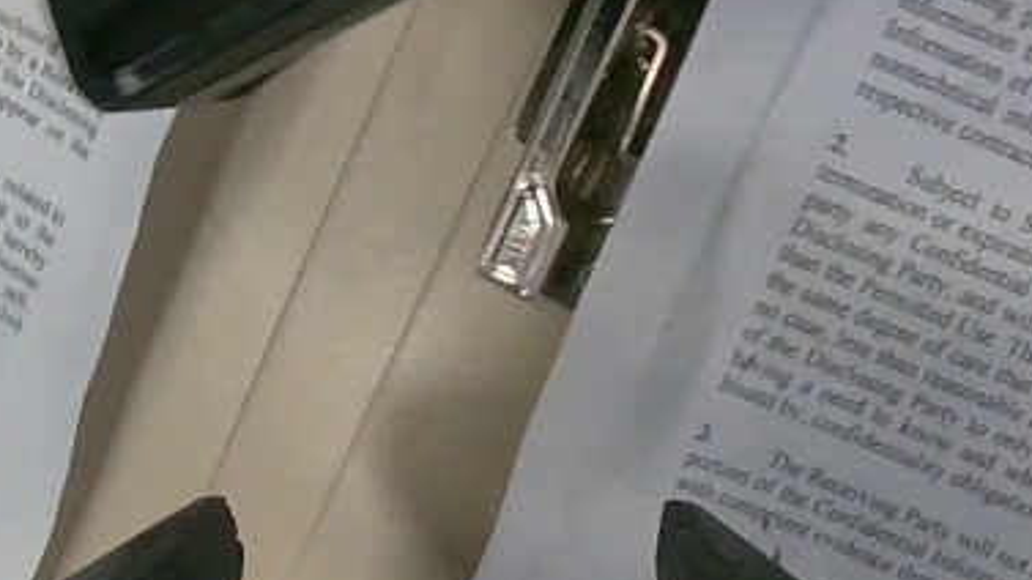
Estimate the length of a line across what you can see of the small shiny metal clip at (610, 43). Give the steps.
True span ≈ 1.8 cm
Endpoints: (563, 23), (674, 71)
Span in the image = √((674 − 563)² + (71 − 23)²) = 121 px
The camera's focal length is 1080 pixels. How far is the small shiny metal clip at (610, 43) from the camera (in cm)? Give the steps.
Distance from the camera = focal length × true span / span in the image = 1080 × 1.8 / 121 = 16.1 cm
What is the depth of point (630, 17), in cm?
16.1
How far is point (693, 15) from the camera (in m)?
0.16
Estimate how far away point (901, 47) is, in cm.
15.5
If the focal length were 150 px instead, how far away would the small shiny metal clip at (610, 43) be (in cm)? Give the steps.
Distance from the camera = focal length × true span / span in the image = 150 × 1.8 / 121 = 2.2 cm
